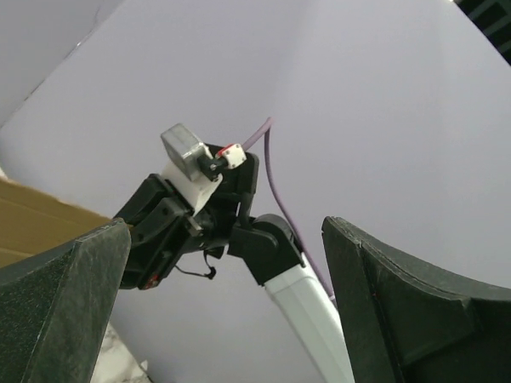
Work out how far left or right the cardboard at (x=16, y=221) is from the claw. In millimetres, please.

About 133 mm to the left.

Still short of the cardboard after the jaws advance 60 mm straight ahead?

No

